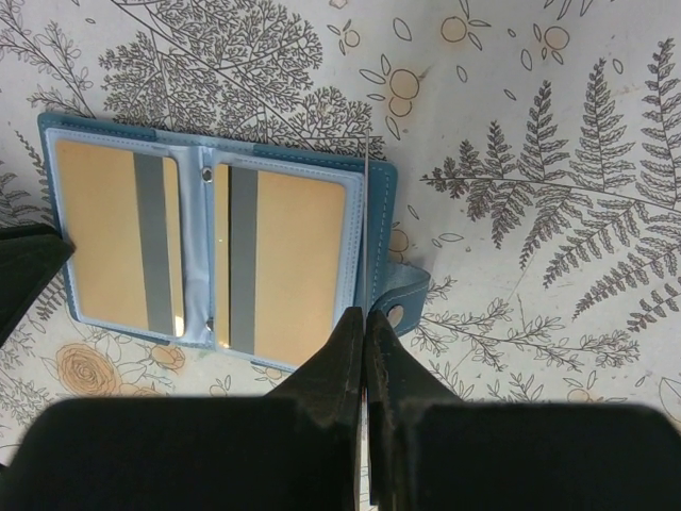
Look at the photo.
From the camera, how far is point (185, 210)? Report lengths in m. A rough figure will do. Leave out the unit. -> 0.20
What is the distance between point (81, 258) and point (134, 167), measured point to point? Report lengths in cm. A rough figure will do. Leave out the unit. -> 6
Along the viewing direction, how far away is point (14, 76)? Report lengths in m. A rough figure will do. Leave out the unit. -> 0.20
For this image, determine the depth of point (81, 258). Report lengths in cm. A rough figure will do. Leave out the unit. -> 23
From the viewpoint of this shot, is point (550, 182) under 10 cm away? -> nope
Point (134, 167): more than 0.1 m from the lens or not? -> yep
